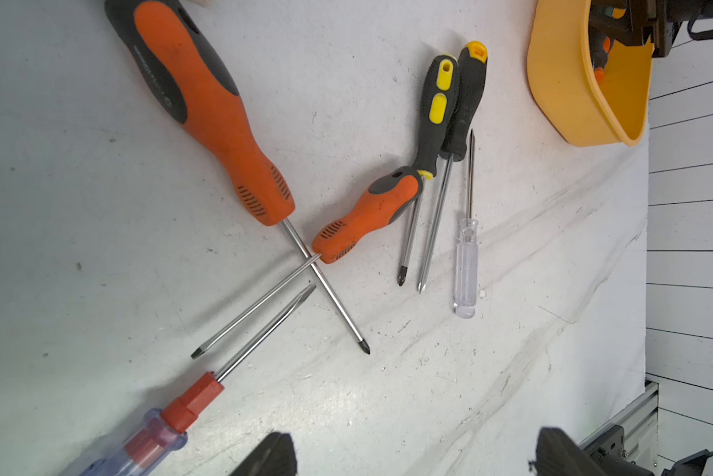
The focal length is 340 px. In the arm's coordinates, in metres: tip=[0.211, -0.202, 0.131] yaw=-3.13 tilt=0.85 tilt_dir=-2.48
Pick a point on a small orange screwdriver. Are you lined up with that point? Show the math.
Small orange screwdriver: pixel (394, 191)
Where the gripper would land if lowered vertically: (259, 352)
Gap right in the picture ≈ 0.073 m
Gap up in the picture ≈ 0.083 m
Picture right, in the arm's axes = (cos(yaw), sin(yaw)) = (cos(-3.13), sin(-3.13)) = (-1.000, -0.012)
Picture up, in the arm's axes = (-sin(yaw), cos(yaw)) = (0.012, -1.000)
Move = gap right × picture right + gap up × picture up = 0.073 × (-1.000, -0.012) + 0.083 × (0.012, -1.000) = (-0.072, -0.084) m
Target = tip + move = (0.211, -0.202) + (-0.072, -0.084) = (0.139, -0.286) m
Distance to move = √((-0.072)² + (-0.084)²) = 0.111 m
Lined up (within 0.02 m)? 0.111 ≥ 0.02, so no
